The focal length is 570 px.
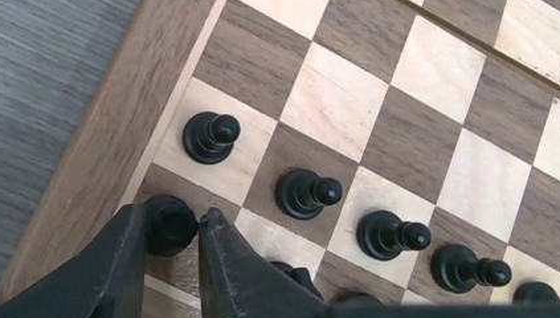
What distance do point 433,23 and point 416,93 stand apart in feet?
0.087

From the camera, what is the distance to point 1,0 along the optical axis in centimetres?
17.8

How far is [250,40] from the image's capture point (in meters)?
0.182

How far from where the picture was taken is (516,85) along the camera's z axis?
22.0cm

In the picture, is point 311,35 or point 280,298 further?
point 311,35

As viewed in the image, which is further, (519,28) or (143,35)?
(519,28)

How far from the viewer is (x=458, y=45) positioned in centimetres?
21.2

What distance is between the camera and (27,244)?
0.150 meters

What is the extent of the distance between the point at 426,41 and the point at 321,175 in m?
0.062

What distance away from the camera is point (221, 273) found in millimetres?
97

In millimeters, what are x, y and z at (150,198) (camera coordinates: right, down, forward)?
(-38, 11, 164)

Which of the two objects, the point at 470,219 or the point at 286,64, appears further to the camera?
the point at 470,219

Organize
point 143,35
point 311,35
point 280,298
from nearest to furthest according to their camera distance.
point 280,298, point 143,35, point 311,35

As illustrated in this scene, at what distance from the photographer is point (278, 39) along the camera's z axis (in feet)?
0.608

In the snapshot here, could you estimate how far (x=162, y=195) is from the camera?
0.540 feet

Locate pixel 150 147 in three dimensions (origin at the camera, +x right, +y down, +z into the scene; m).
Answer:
(-0.038, -0.003, 0.165)

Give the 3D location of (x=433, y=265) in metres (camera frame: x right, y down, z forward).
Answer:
(0.048, 0.034, 0.196)

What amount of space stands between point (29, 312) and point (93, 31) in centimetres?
13.5

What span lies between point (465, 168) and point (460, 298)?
1.70 inches

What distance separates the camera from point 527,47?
0.734 ft

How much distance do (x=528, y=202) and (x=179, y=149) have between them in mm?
126

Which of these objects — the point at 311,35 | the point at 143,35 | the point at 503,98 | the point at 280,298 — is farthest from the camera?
the point at 503,98

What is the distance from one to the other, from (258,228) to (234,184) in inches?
0.60
